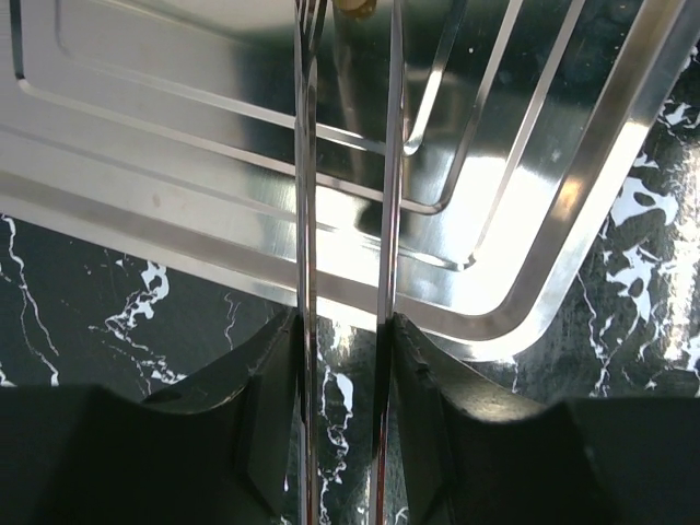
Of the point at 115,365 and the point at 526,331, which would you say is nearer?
the point at 526,331

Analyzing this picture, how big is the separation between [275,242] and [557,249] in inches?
5.30

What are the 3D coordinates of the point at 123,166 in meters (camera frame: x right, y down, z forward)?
(-0.117, -0.051, 0.217)

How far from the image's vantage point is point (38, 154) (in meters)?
0.22

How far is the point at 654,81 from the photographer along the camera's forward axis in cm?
16.3

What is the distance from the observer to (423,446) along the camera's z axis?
85mm

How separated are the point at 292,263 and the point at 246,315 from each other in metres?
0.04

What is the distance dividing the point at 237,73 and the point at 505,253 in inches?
5.90

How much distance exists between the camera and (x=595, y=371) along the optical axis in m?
0.22

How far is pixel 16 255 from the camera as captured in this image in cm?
24.9

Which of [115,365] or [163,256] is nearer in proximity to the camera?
[163,256]

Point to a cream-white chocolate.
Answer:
[353,3]

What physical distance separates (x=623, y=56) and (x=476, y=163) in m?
0.07

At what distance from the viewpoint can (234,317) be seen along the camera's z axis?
0.790ft

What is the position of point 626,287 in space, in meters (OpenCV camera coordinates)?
(0.131, 0.010, 0.201)

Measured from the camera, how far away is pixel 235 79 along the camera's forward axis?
0.637 feet

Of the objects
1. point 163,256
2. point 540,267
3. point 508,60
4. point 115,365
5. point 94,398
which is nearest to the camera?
point 94,398

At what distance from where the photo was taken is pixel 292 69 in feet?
0.62
